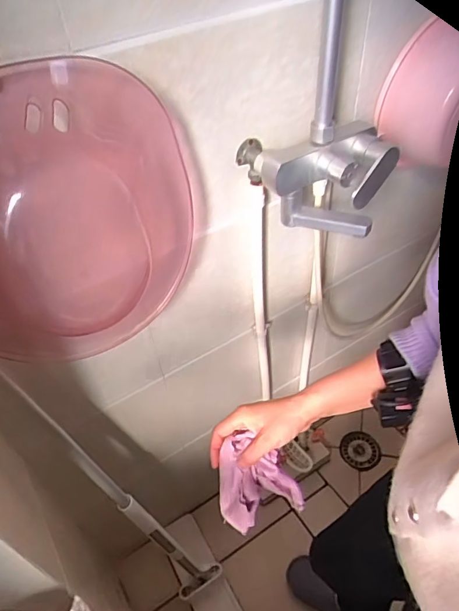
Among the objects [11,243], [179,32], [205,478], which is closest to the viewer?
[179,32]

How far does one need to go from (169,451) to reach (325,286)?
1.901 ft

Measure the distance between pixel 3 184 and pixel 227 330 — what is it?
56.1 centimetres

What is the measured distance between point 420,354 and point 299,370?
0.810 metres

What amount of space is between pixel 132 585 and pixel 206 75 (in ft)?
4.359

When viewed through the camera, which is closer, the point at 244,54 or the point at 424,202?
the point at 244,54

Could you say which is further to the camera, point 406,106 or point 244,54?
point 406,106

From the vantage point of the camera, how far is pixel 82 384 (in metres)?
0.837

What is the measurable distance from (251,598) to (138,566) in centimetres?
34.2

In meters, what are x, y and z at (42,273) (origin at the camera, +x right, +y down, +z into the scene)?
(-0.269, -0.046, 0.662)

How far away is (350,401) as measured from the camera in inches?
21.58

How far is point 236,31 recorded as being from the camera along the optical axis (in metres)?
0.605

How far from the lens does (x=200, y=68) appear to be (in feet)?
1.993

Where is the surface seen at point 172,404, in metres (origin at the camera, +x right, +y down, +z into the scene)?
(-0.133, 0.231, 1.071)

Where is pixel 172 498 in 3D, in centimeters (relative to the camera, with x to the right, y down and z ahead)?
(-17.5, 59.0, 141.1)

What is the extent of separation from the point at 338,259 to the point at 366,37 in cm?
48.4

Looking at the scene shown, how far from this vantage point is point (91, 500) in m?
1.113

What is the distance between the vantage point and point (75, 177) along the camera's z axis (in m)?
0.559

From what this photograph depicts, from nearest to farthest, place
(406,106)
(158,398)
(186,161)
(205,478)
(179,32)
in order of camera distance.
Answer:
(179,32), (186,161), (406,106), (158,398), (205,478)

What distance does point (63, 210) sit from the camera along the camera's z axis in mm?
602

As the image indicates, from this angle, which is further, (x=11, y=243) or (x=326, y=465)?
(x=326, y=465)

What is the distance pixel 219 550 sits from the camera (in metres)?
1.464

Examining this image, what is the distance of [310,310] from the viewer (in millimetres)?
1126
